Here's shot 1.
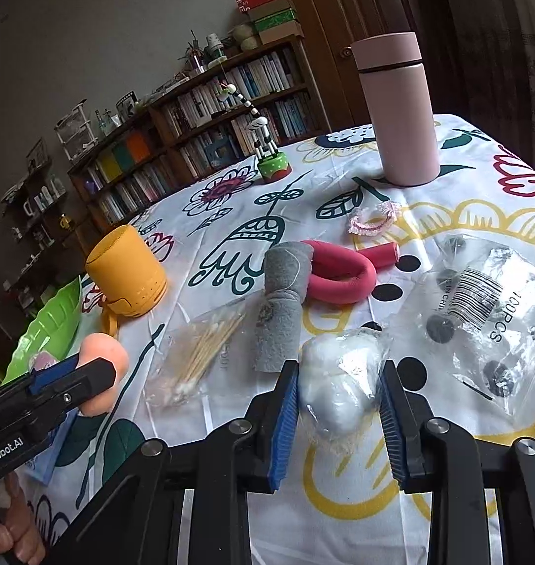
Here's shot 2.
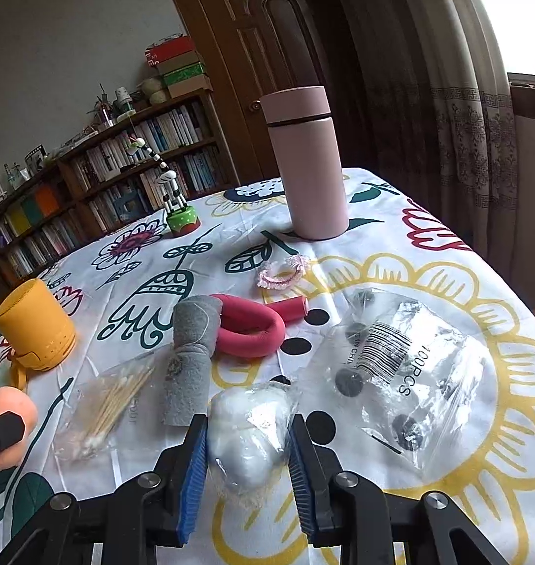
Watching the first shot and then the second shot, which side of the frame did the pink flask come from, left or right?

right

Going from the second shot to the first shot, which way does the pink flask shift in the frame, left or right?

right

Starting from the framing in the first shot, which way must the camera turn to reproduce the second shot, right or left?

right

